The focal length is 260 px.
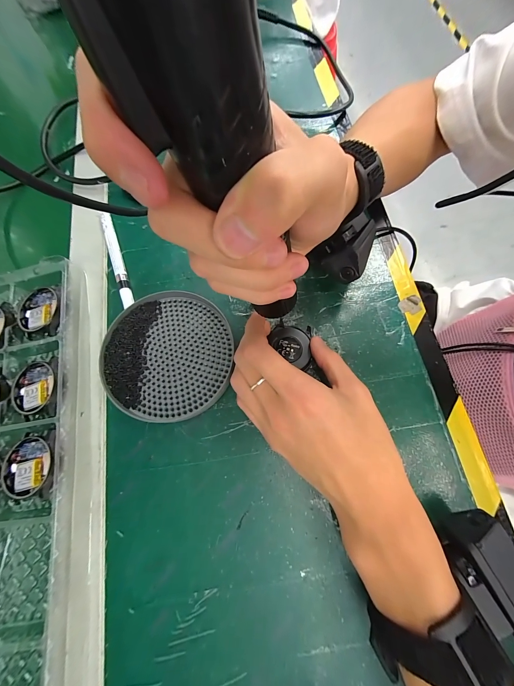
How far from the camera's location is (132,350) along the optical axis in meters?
0.228

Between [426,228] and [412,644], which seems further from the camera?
[426,228]

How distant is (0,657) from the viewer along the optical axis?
0.176m

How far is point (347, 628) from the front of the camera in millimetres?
172

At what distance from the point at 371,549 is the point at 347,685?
0.329 feet

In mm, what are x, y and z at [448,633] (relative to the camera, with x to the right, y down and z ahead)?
(95, 144, 124)

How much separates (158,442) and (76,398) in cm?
8.5

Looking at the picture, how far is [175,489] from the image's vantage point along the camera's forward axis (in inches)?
8.07

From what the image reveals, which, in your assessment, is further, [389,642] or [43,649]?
[43,649]

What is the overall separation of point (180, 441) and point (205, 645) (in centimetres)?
13.4

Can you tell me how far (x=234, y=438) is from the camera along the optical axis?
0.700 feet

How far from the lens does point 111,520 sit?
0.199m

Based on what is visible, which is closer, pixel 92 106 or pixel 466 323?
pixel 92 106

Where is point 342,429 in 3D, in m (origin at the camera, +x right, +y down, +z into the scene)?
(0.051, 0.052, 0.152)

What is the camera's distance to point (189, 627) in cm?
17.7

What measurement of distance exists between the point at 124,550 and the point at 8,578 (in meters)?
0.088

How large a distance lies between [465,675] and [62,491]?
10.70 inches

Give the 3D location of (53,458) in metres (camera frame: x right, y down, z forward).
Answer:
(-0.164, 0.094, 0.207)

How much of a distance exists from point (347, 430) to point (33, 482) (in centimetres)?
24.1

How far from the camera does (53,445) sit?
21.1cm

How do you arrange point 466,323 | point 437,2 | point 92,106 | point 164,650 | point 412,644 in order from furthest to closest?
point 437,2 → point 466,323 → point 164,650 → point 412,644 → point 92,106

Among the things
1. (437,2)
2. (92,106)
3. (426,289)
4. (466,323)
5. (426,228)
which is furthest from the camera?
(437,2)

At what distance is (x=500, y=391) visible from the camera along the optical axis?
0.938 feet
